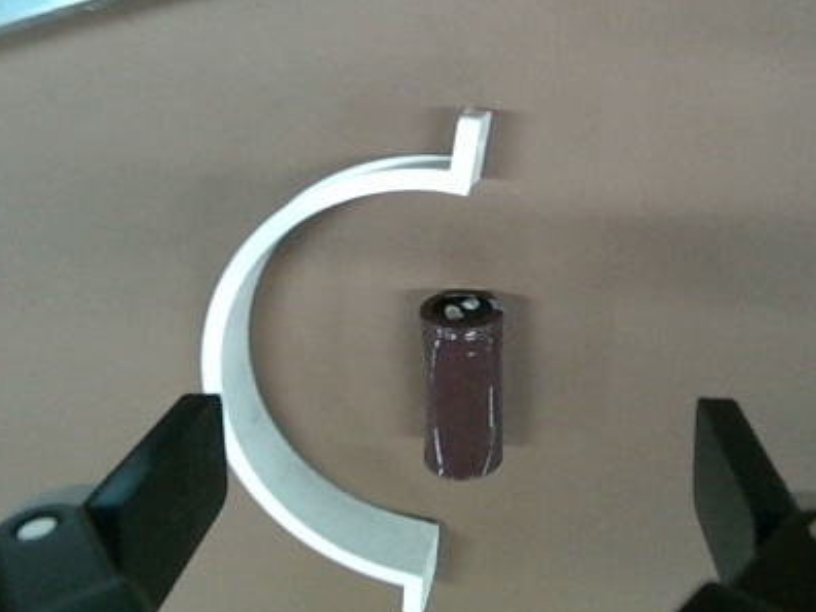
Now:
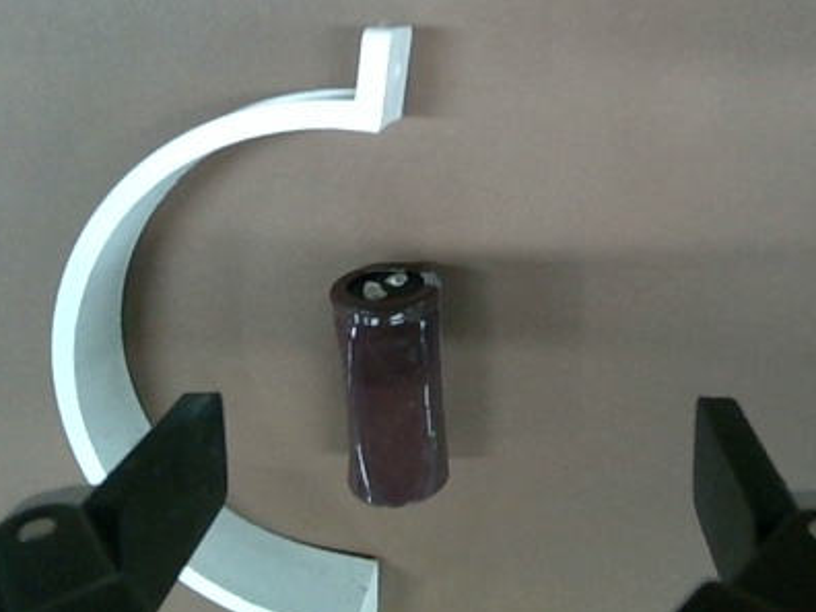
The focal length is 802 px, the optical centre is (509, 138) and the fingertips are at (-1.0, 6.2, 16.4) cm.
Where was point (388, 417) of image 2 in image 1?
[459, 410]
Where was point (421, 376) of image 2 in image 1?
[487, 380]
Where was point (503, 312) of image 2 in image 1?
[551, 328]
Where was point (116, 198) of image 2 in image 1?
[260, 240]
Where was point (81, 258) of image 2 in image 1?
[226, 287]
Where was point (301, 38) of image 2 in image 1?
[405, 113]
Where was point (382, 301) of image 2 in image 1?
[459, 321]
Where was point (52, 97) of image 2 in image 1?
[209, 159]
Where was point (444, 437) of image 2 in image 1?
[500, 428]
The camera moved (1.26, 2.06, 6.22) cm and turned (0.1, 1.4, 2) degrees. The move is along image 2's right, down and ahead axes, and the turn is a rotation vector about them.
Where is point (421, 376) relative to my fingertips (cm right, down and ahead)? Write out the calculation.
Match in image 1: (487, 380)
Lens distortion: small
Without the rotation = (487, 380) rotated by (-0.1, -1.4, -2) degrees = (476, 383)
Disparity in x = 476 - 421 = 55 px
Pixels from centre = 476 - 509 = -33 px
Depth = (focal length * move right - pixels from centre * move ahead) / disparity = (802 * 1.26 - (-33) * 6.22) / 55 = (1010.52 - (-205.26)) / 55 = 1215.78 / 55 = 22.1 cm
Right of the camera = (x - centre x) * depth / focal length = (421 - 509) * 22.1 / 802 = -2.4 cm
Down from the camera = (y - centre y) * depth / focal length = (376 - 138) * 22.1 / 802 = 6.6 cm
Offset = (right, down, depth) - fingertips = (-2.4, 6.6, 22.1) - (-1.0, 6.2, 16.4) = (-1.4, 0.4, 5.7) cm
Would closing now pinch that exact spot? no
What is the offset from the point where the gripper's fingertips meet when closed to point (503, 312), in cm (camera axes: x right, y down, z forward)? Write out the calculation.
Match in image 1: (551, 328)
Lens distortion: small
Without the rotation = (551, 328) rotated by (-0.1, -1.4, -2) degrees = (538, 328)
Disparity in x = 538 - 503 = 35 px
Pixels from centre = 538 - 509 = 29 px
Depth = (focal length * move right - pixels from centre * move ahead) / disparity = (802 * 1.26 - 29 * 6.22) / 35 = (1010.52 - 180.38) / 35 = 830.14 / 35 = 23.7 cm
Right of the camera = (x - centre x) * depth / focal length = (503 - 509) * 23.7 / 802 = -0.2 cm
Down from the camera = (y - centre y) * depth / focal length = (312 - 138) * 23.7 / 802 = 5.1 cm
Offset = (right, down, depth) - fingertips = (-0.2, 5.1, 23.7) - (-1.0, 6.2, 16.4) = (0.8, -1.1, 7.3) cm
Would closing now pinch that exact spot? no
